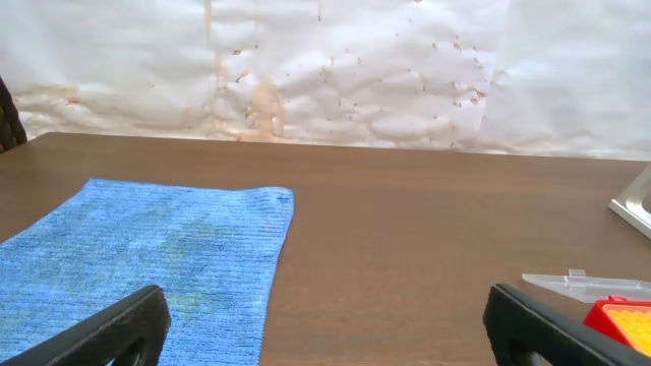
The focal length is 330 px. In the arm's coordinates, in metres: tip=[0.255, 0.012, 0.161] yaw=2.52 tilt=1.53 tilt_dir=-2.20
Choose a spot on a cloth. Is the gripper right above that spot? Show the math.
Cloth: at (142, 253)
Spot straight below the gripper: below the picture
Error right in the picture ≈ -0.193 m
Error up in the picture ≈ 0.192 m
Picture right, in the arm's axes = (cos(yaw), sin(yaw)) = (cos(2.52), sin(2.52)) = (-0.813, 0.582)
Picture up, in the arm's axes = (-sin(yaw), cos(yaw)) = (-0.582, -0.813)
Move = error right × picture right + error up × picture up = -0.193 × (-0.813, 0.582) + 0.192 × (-0.582, -0.813) = (0.045, -0.268) m
New position = tip + move = (0.255, 0.012) + (0.045, -0.268) = (0.300, -0.256) m
Distance to move = √(0.045² + (-0.268)²) = 0.272 m
Lined up (within 0.02 m)? 0.272 ≥ 0.02, so no
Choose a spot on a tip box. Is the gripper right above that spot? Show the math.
Tip box: at (620, 315)
Spot straight below the gripper: below the picture
Error right in the picture ≈ 0.221 m
Error up in the picture ≈ 0.109 m
Picture right, in the arm's axes = (cos(yaw), sin(yaw)) = (cos(2.52), sin(2.52)) = (-0.813, 0.582)
Picture up, in the arm's axes = (-sin(yaw), cos(yaw)) = (-0.582, -0.813)
Move = error right × picture right + error up × picture up = 0.221 × (-0.813, 0.582) + 0.109 × (-0.582, -0.813) = (-0.243, 0.040) m
New position = tip + move = (0.255, 0.012) + (-0.243, 0.040) = (0.012, 0.052) m
Distance to move = √((-0.243)² + 0.040²) = 0.246 m
Lined up (within 0.02 m)? 0.246 ≥ 0.02, so no
